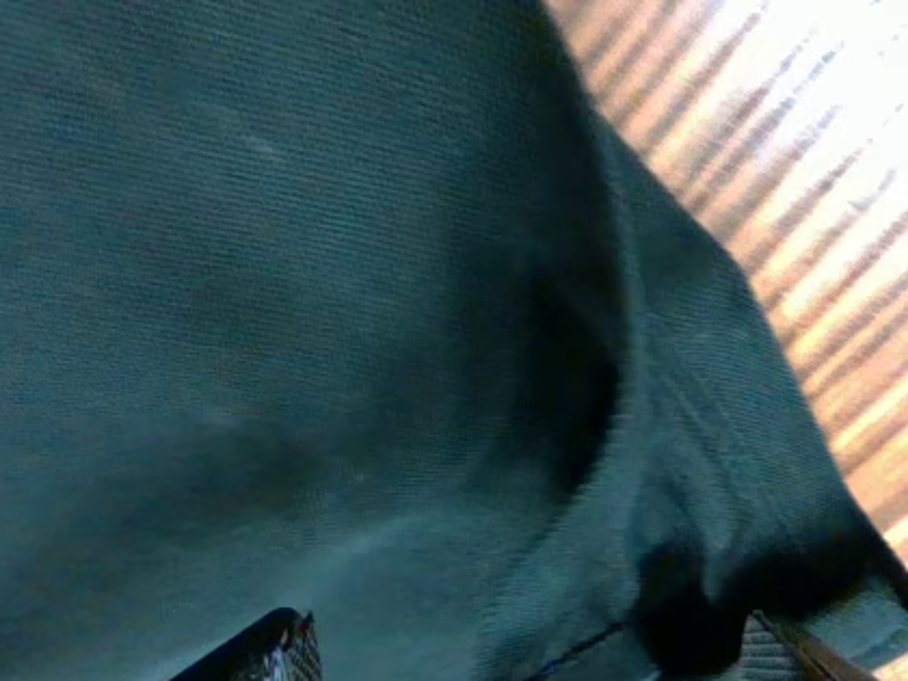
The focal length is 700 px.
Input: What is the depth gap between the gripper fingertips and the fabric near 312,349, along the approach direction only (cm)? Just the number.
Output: 2.5
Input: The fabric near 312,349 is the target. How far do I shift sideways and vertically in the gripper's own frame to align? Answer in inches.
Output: left by 1.3, then up by 1.3
